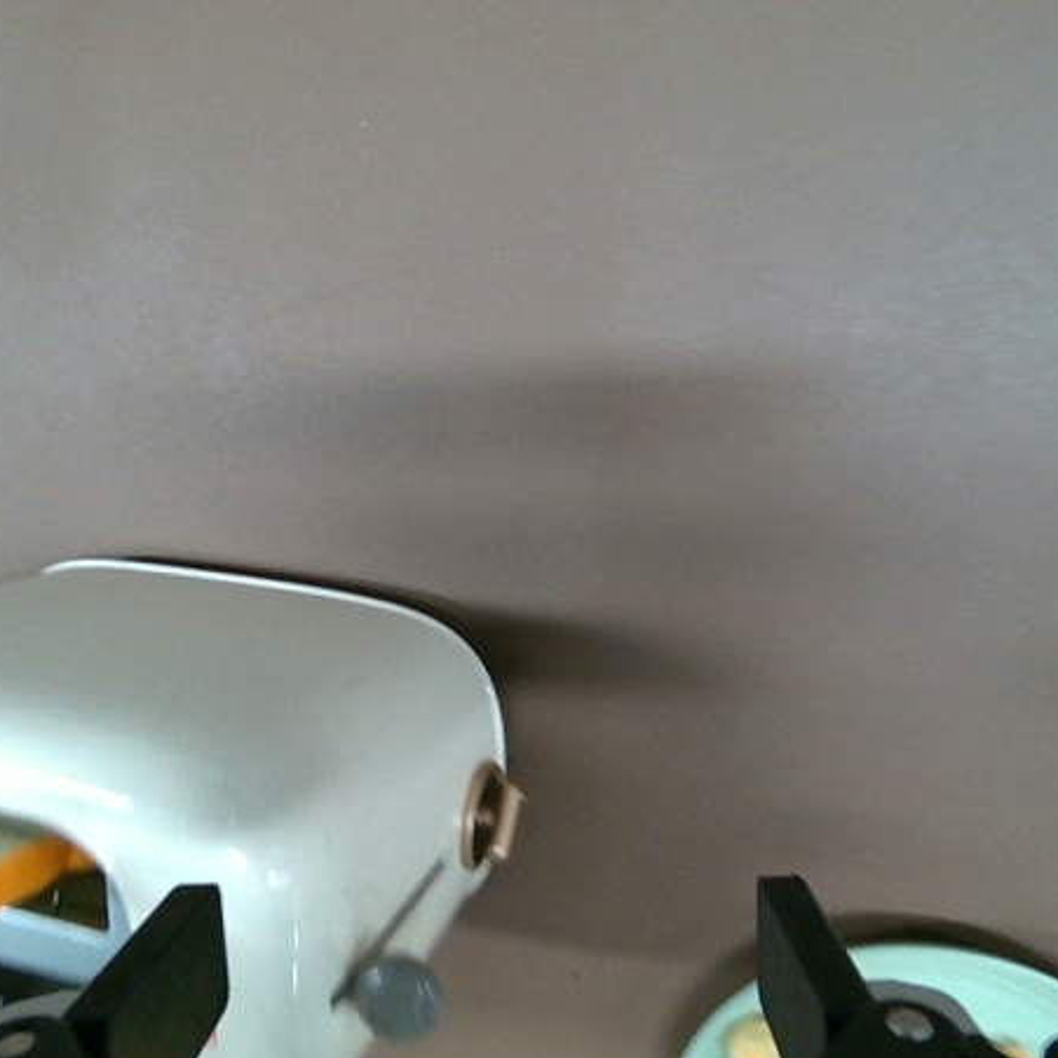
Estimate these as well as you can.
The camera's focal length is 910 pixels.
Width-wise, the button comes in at 2cm.
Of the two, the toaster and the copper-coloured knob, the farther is the copper-coloured knob.
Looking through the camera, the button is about 23cm away.
